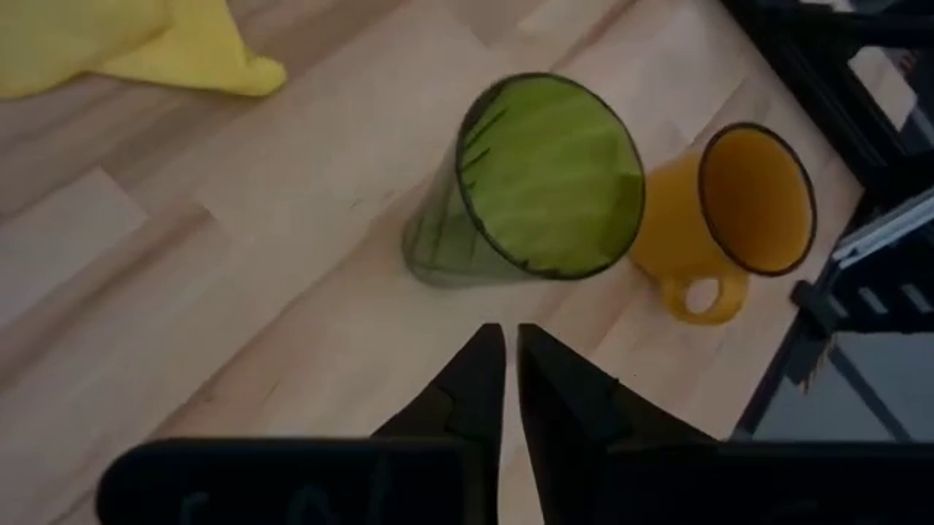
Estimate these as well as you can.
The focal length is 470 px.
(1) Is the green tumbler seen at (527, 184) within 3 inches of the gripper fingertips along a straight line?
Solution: No
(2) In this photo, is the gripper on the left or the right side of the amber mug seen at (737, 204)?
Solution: Left
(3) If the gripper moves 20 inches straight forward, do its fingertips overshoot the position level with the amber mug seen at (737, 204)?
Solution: Yes
